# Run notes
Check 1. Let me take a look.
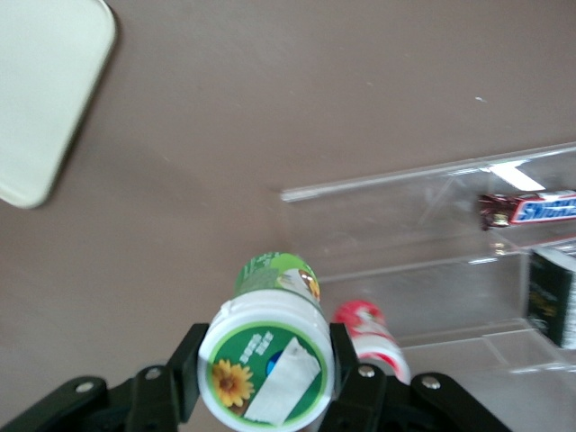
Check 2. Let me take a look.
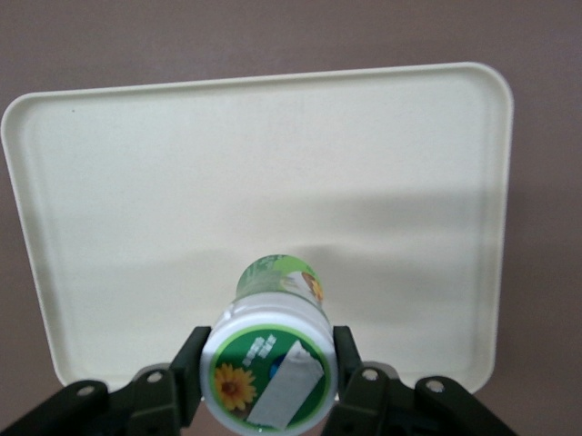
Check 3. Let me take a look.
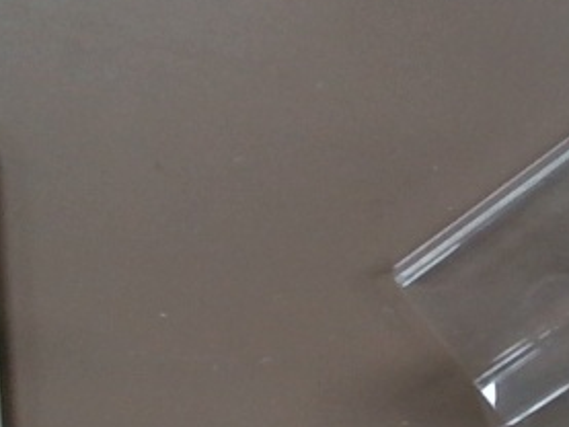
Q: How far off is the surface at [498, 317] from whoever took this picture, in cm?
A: 46.4 cm
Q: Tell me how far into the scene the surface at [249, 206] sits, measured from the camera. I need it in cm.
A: 47.1 cm
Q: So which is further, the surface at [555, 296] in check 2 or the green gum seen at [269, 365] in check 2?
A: The surface at [555, 296] in check 2
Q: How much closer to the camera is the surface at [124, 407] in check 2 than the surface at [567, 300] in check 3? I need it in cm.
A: 36.2 cm
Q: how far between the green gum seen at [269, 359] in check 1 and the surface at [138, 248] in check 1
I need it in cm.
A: 36.5 cm
